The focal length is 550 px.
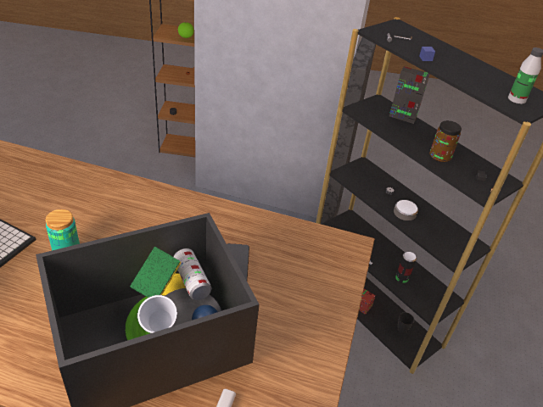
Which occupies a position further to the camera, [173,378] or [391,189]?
[391,189]

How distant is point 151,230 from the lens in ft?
4.20

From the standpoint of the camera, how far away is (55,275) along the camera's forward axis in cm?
124.4

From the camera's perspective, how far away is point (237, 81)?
2.53m

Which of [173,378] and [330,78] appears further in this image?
[330,78]

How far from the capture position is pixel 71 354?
1.26 metres

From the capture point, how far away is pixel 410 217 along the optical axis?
6.630 ft

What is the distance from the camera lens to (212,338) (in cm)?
115.4

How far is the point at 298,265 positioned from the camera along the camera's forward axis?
5.033 ft

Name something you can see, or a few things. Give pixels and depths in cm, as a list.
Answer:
- sponge [155, 273]: 122.8 cm
- can [193, 275]: 127.6 cm
- jar [61, 229]: 136.9 cm
- cup [157, 314]: 124.7 cm

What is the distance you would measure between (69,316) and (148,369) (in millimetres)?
329

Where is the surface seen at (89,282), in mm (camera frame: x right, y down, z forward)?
(-431, 188, 1304)

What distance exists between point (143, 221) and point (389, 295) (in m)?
1.37

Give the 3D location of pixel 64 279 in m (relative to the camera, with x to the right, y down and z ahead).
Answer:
(-0.476, 0.174, 1.262)

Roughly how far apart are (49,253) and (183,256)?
300mm

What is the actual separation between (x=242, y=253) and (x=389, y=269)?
3.025 feet

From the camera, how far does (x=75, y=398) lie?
1082 mm

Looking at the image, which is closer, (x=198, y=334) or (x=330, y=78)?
(x=198, y=334)
